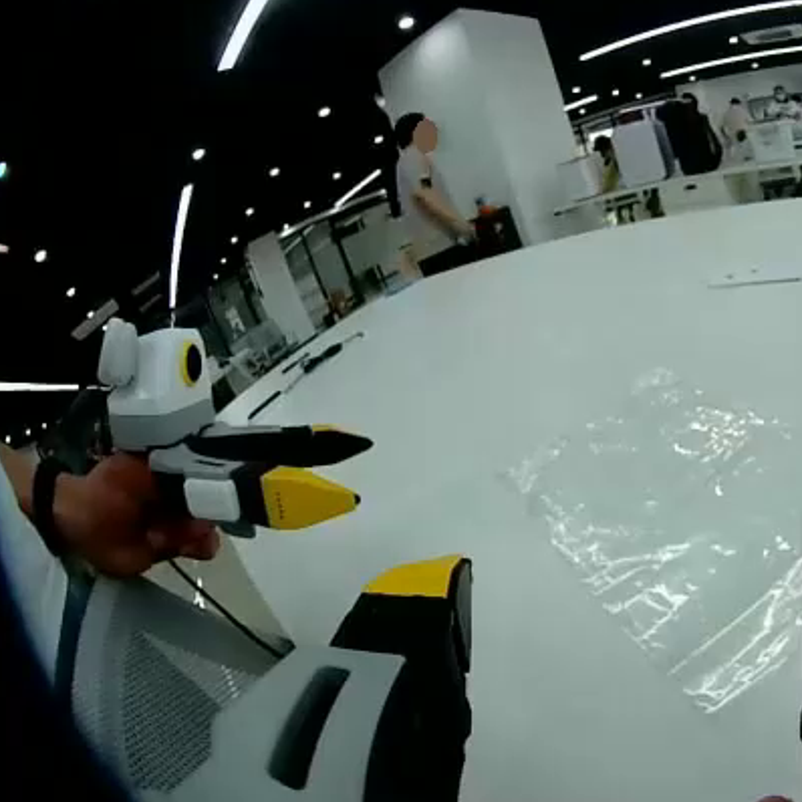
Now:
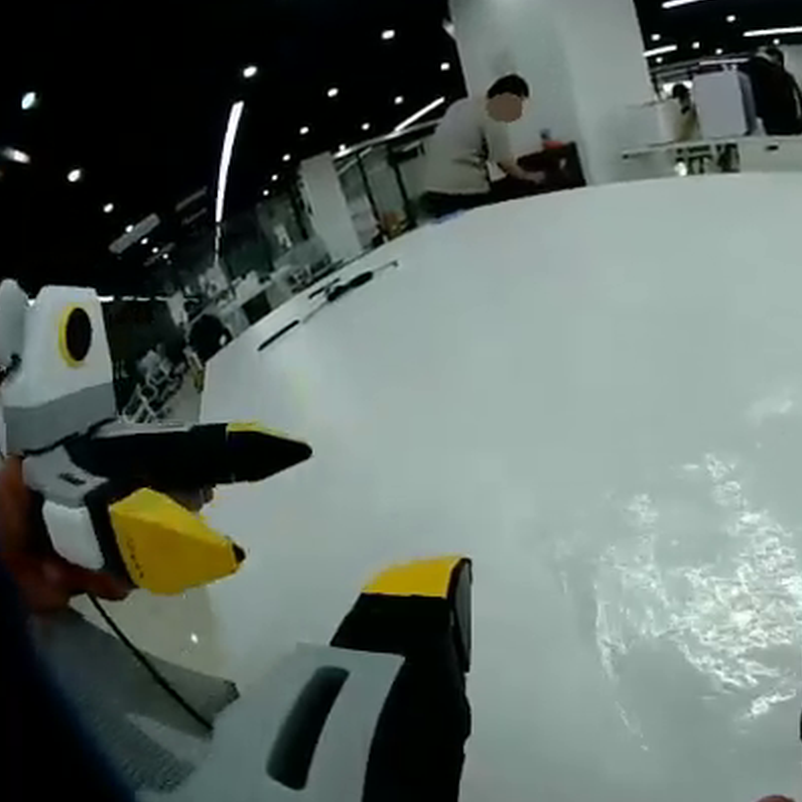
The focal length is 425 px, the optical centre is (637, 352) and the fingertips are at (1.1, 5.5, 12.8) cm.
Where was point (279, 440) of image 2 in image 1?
[350, 436]
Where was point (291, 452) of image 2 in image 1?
[357, 445]
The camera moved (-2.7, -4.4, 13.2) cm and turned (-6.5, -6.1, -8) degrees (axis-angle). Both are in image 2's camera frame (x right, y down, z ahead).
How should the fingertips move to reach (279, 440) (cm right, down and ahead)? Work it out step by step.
In image 1: (350, 436)
Lens distortion: too large to triangulate
Estimated depth: about 14.6 cm
Right of the camera: about -17.1 cm
Down from the camera: about 4.2 cm
Offset = (right, down, depth) - fingertips = (-17.1, 4.2, 14.6) - (1.1, 5.5, 12.8) = (-18.2, -1.3, 1.8) cm
Is that point where the fingertips would close? no
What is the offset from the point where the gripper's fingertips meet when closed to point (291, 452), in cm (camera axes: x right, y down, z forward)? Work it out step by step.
In image 1: (357, 445)
Lens distortion: too large to triangulate
Estimated depth: about 15.0 cm
Right of the camera: about -16.7 cm
Down from the camera: about 4.8 cm
Offset = (right, down, depth) - fingertips = (-16.7, 4.8, 15.0) - (1.1, 5.5, 12.8) = (-17.8, -0.7, 2.2) cm
Is that point where the fingertips would close? no
